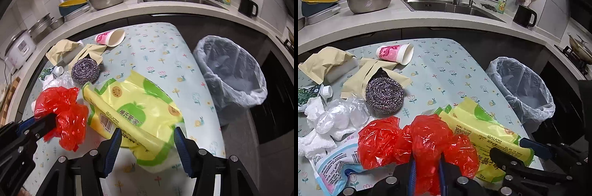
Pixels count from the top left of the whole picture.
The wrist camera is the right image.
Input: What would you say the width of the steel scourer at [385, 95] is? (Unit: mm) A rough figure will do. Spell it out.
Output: Seventy-one millimetres
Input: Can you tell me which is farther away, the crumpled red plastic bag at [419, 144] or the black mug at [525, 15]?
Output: The black mug
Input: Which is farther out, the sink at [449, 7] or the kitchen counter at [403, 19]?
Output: The sink
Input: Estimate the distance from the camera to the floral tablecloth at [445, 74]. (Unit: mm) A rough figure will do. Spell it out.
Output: Three hundred forty-five millimetres
